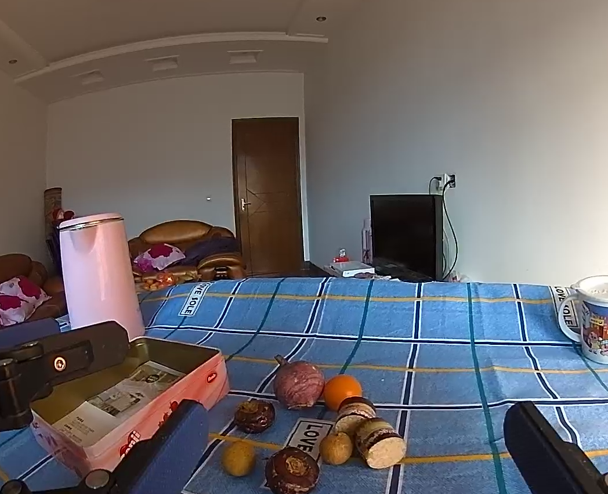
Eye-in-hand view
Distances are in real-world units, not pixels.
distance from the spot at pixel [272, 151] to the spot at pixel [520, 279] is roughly 12.5 feet
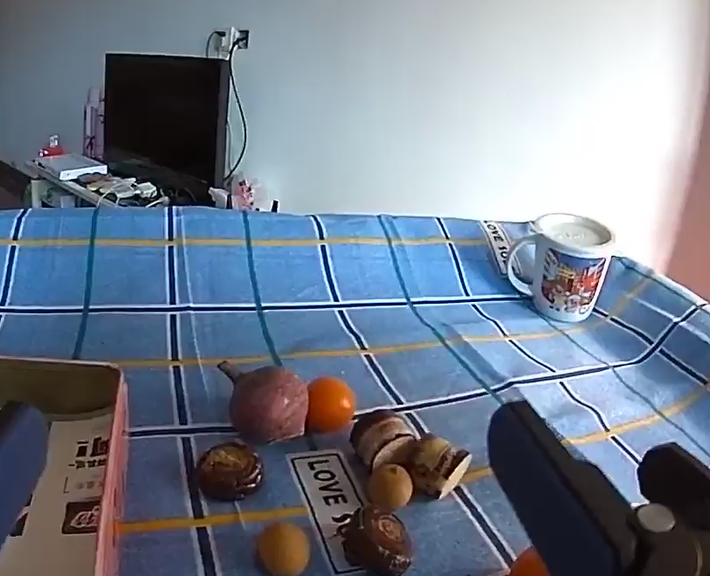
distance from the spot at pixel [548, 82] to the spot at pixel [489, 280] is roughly 2.7 feet
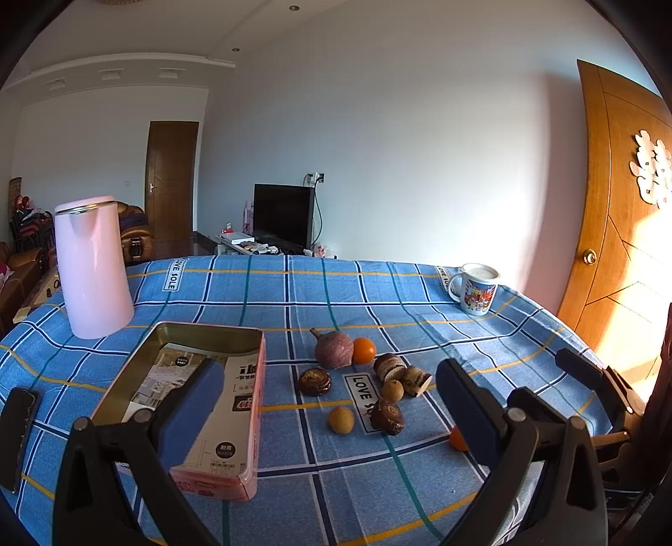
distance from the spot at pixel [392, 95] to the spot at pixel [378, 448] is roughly 5.5 feet
